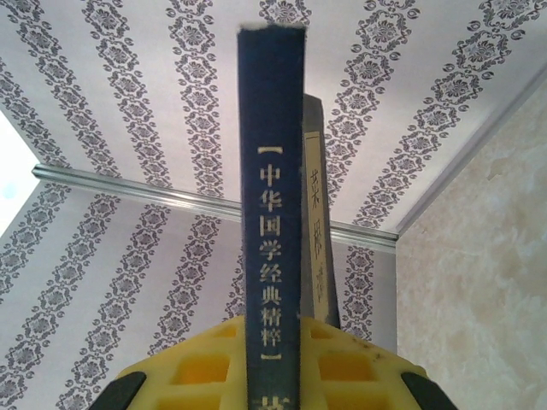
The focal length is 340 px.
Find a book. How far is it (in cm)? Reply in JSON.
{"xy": [270, 49], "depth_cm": 5.3}
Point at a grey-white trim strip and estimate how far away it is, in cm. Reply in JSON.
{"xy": [348, 234], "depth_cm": 87.0}
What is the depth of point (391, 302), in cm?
80.6
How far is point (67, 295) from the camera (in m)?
0.739
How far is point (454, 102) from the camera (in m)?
0.514
